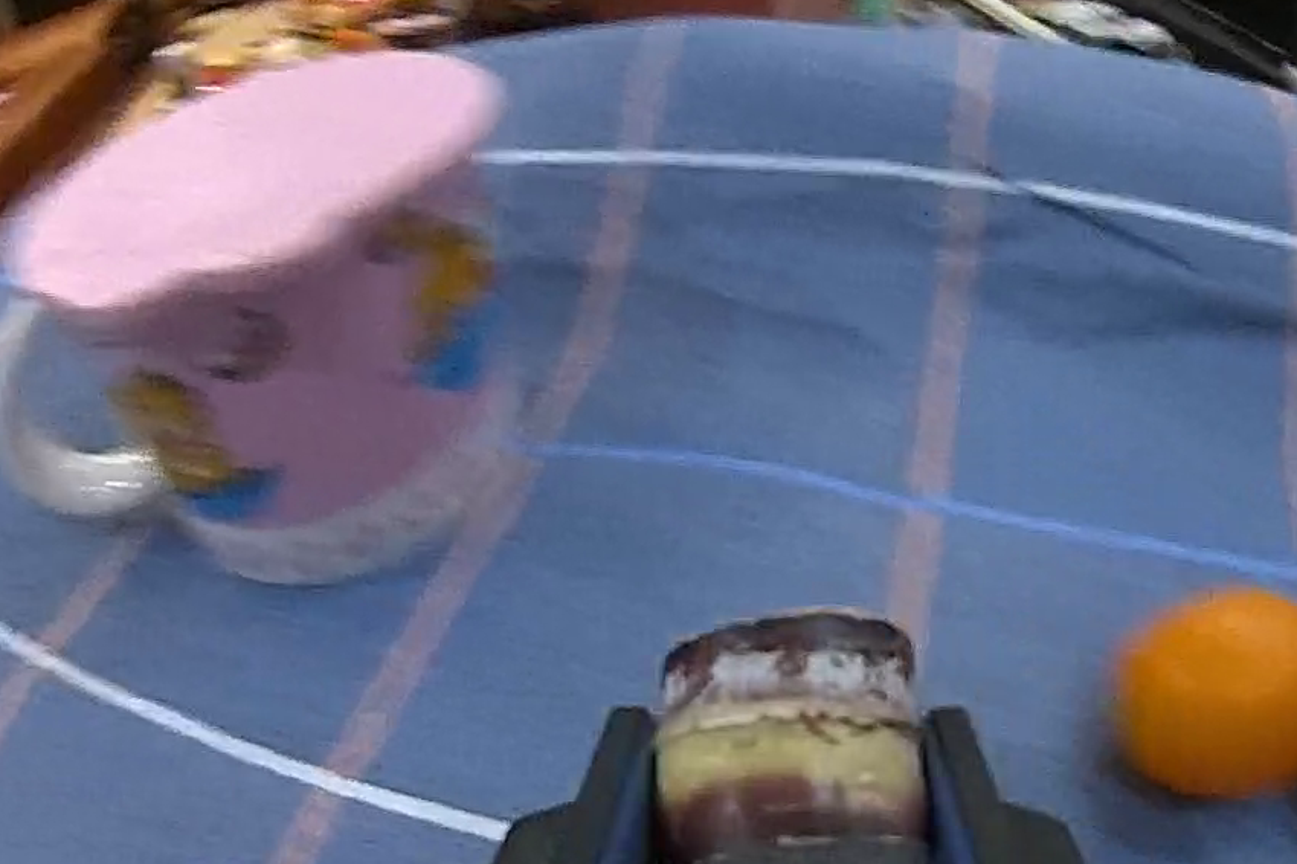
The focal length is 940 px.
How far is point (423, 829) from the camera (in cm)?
14.0
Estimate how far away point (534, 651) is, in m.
0.169
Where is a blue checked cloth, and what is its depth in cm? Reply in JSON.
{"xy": [966, 315], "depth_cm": 22.5}
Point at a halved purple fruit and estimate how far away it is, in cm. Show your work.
Location: (786, 757)
Endpoints: (656, 757), (920, 757)
Size in the image = 920 - 656 = 264 px
Physical size: about 3.0 cm
Distance from the camera = focal length * physical size / size in the image = 940 * 3.0 / 264 = 10.7 cm
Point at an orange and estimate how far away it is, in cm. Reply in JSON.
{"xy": [1233, 692], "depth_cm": 13.5}
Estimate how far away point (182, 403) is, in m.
0.145
